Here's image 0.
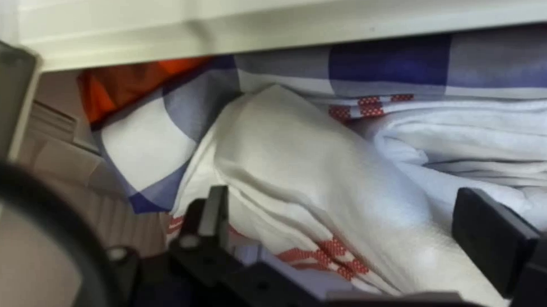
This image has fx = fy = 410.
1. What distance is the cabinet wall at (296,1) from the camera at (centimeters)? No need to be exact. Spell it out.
Eleven centimetres.
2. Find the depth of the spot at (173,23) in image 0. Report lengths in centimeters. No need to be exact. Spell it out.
Thirteen centimetres.
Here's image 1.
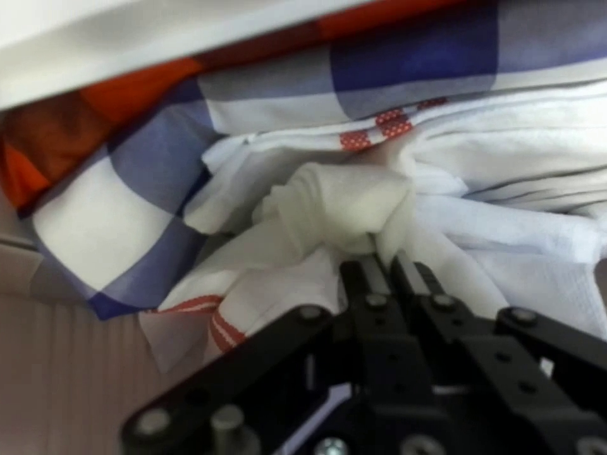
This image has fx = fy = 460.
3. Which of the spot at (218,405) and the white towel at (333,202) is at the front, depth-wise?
The spot at (218,405).
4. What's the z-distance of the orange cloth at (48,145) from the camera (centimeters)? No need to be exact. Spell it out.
Seventeen centimetres.
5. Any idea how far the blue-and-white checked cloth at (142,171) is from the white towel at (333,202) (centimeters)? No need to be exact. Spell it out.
Seven centimetres.
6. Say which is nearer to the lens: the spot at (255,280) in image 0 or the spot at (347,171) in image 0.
The spot at (255,280) in image 0.
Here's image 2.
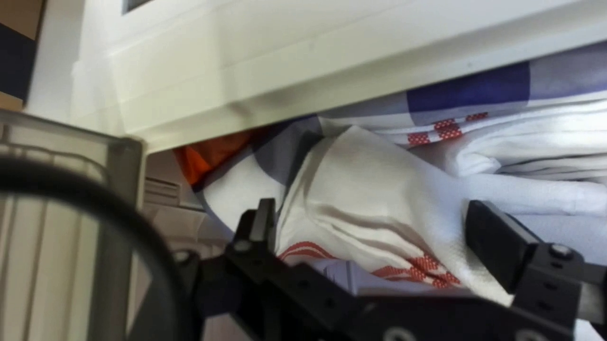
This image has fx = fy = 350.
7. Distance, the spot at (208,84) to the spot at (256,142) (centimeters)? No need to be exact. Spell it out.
Six centimetres.
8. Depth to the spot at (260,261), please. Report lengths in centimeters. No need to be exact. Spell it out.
Eleven centimetres.
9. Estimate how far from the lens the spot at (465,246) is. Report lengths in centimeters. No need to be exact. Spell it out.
Sixteen centimetres.
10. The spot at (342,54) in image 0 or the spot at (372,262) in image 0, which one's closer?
The spot at (342,54) in image 0.
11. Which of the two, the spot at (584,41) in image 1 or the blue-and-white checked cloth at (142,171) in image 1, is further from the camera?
The blue-and-white checked cloth at (142,171) in image 1.
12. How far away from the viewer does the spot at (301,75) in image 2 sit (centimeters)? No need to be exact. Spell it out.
Eleven centimetres.
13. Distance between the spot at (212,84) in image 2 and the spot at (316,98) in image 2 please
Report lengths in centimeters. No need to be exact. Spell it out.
Four centimetres.
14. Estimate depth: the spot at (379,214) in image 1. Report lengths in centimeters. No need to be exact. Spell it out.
Fifteen centimetres.
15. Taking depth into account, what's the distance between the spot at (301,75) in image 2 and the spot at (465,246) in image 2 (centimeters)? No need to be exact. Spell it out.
Eleven centimetres.
